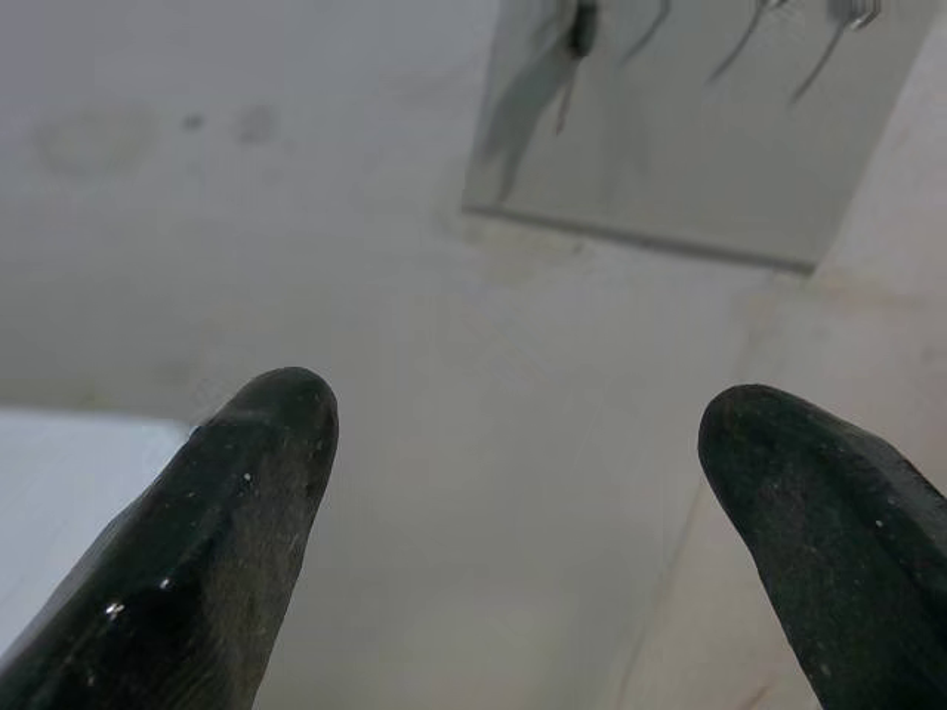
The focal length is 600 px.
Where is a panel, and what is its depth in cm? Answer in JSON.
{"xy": [666, 148], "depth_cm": 41.8}
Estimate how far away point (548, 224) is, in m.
0.439
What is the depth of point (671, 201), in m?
0.437
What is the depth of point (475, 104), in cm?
40.0
